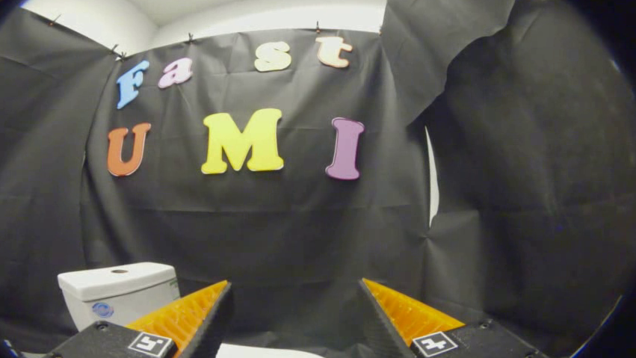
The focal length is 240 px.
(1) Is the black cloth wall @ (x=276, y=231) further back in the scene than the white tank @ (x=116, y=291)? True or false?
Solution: true
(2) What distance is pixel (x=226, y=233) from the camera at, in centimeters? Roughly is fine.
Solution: 86
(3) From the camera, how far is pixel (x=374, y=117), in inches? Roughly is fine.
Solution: 37
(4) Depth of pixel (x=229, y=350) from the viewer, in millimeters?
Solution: 511
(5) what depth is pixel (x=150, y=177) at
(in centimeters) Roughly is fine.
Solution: 86
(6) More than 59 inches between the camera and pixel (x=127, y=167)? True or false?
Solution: false
